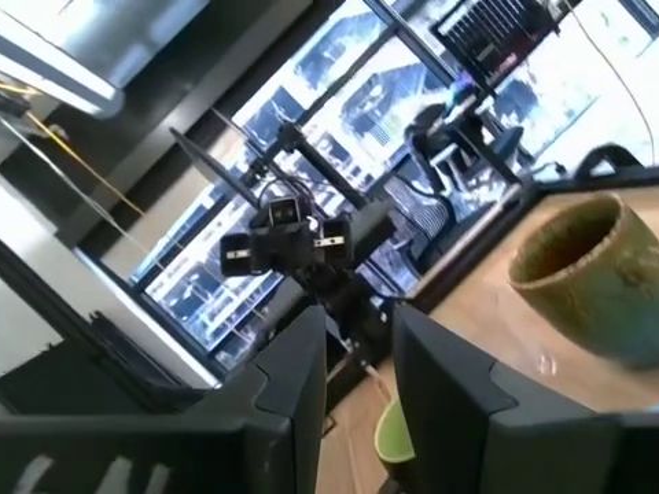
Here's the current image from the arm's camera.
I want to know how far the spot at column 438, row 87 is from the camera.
3.61 m
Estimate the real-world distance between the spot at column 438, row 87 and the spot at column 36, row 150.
3.18 m
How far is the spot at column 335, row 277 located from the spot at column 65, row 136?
3.44 m
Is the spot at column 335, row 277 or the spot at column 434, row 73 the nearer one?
the spot at column 335, row 277
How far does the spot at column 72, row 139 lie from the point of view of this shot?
3.37 m
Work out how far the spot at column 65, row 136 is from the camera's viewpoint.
3.36 m
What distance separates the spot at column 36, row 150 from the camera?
3.34 m
